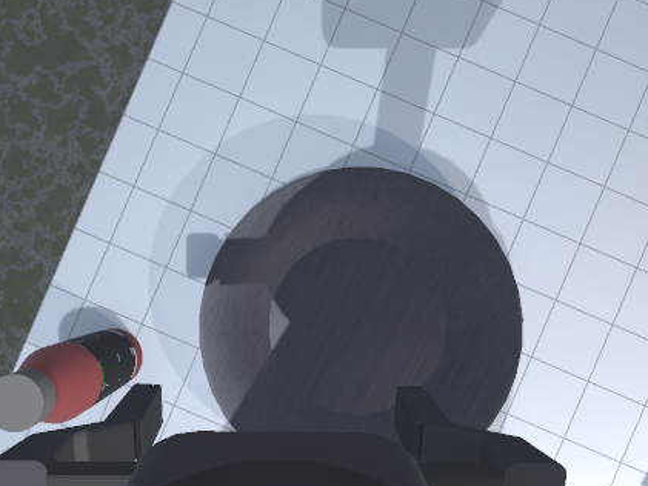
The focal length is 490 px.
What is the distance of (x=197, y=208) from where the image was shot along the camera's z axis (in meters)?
0.387

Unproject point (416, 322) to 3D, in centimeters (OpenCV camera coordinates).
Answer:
(7.2, 6.3, 38.9)

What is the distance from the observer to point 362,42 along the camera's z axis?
1.328 ft

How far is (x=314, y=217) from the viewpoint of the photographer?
1.251 feet

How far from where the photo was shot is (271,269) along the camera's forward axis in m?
0.380

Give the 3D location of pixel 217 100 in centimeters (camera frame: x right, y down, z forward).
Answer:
(-8.6, -11.3, 39.3)

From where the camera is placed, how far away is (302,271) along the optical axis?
0.385 meters

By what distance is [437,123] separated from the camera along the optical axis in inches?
15.93

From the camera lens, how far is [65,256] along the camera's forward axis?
0.377 metres

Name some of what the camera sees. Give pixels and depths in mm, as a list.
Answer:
- bottle (63,380): 259 mm
- plate (359,308): 386 mm

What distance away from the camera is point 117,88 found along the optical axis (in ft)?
4.269

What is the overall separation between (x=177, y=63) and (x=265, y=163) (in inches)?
4.20
